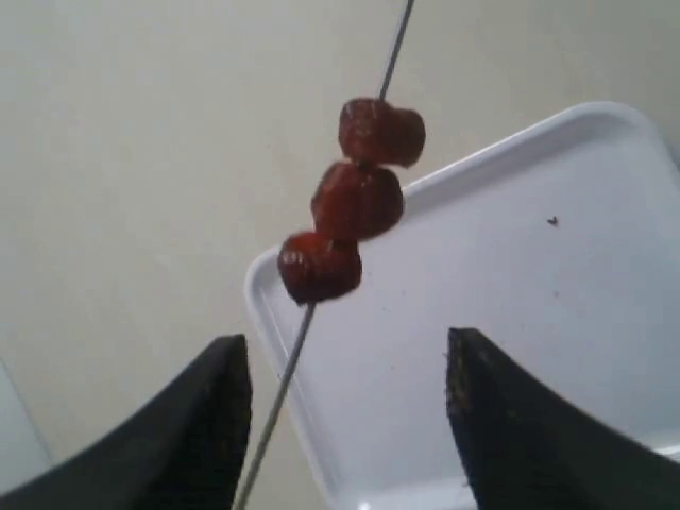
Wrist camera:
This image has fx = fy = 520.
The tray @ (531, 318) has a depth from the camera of 295 millimeters.
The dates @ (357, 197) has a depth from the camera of 159 millimeters.
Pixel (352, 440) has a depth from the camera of 344 millimeters.
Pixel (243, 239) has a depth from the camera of 363 millimeters.
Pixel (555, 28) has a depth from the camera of 279 millimeters.
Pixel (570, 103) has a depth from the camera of 278 millimeters.
